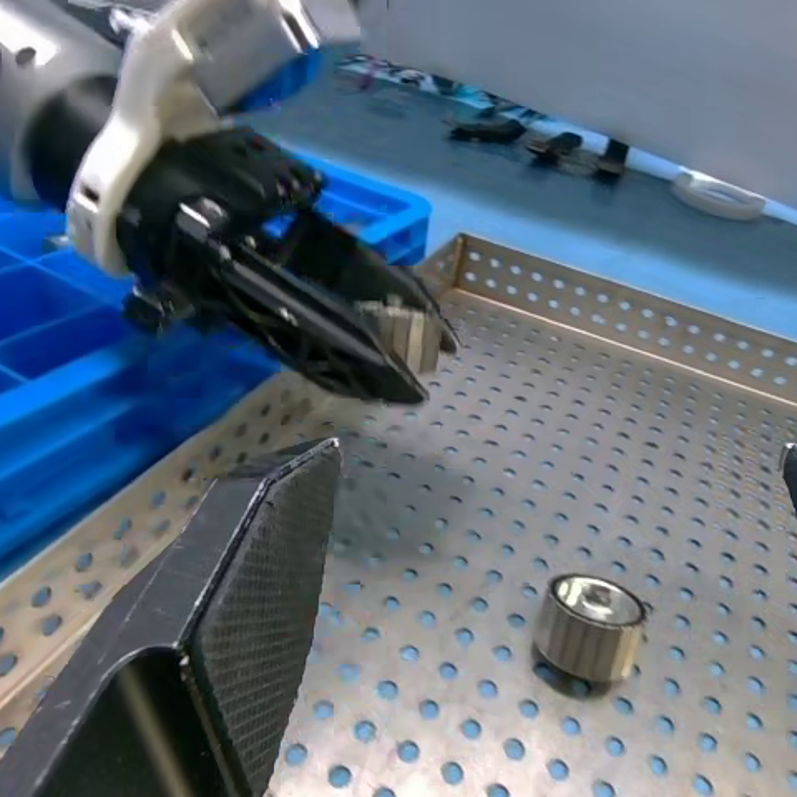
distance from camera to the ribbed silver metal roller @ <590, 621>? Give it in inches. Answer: around 8.3 in
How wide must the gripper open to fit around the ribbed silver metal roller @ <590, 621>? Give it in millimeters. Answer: around 34 mm
